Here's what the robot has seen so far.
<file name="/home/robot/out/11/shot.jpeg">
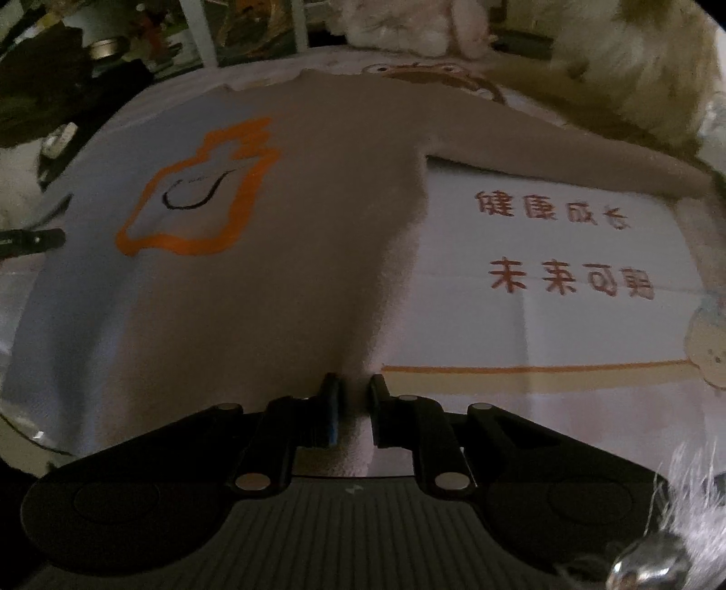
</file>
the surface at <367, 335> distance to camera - 16.2 cm
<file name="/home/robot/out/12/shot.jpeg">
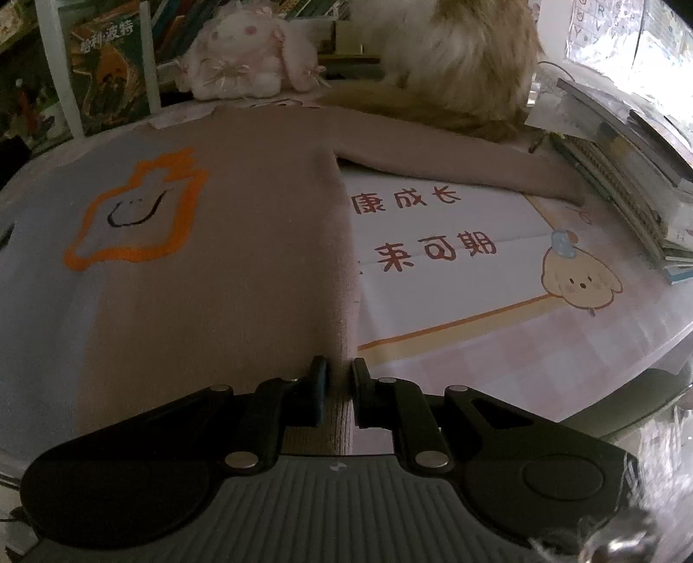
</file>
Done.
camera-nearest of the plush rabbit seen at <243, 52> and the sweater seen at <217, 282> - the sweater
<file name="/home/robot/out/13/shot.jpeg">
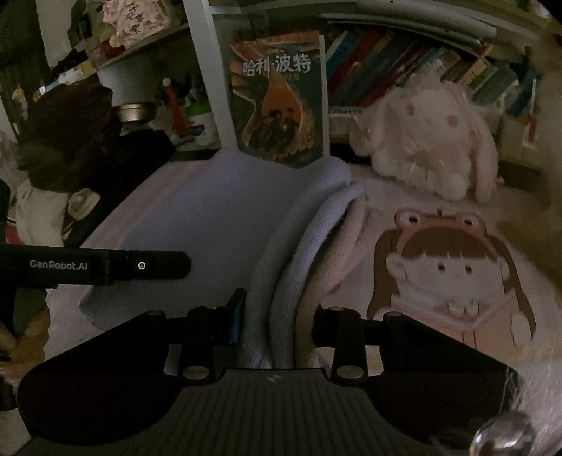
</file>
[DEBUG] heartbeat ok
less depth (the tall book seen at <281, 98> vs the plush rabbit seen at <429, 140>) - the plush rabbit
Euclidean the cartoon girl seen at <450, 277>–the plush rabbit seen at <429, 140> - 18.3 cm
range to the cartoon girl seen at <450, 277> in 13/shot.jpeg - 23.1 cm
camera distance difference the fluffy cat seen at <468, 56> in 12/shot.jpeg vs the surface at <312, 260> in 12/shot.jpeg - 8.8 cm
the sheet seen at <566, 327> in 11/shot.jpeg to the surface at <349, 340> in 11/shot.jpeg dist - 12.7 cm
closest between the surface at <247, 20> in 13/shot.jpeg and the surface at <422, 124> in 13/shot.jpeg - the surface at <422, 124> in 13/shot.jpeg
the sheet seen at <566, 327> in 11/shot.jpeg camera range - 16.9 cm
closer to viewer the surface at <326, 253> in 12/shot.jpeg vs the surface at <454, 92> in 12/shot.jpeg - the surface at <326, 253> in 12/shot.jpeg
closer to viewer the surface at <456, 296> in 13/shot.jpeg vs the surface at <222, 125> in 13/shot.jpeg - the surface at <456, 296> in 13/shot.jpeg
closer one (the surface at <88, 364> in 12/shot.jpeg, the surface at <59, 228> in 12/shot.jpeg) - the surface at <88, 364> in 12/shot.jpeg
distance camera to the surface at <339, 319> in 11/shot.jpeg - 17.3 cm
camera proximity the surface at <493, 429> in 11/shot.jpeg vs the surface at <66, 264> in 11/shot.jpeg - the surface at <493, 429> in 11/shot.jpeg
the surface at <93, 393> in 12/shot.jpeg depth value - 13.1 cm
